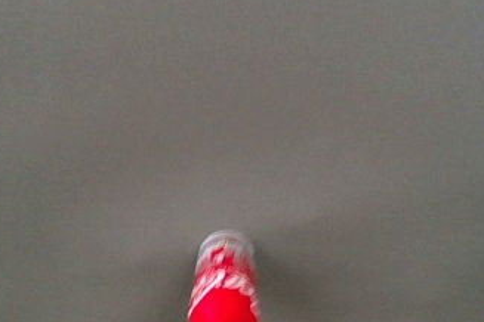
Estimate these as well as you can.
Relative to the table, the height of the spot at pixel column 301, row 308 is 0.0 inches.
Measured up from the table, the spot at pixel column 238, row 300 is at 5.0 inches.
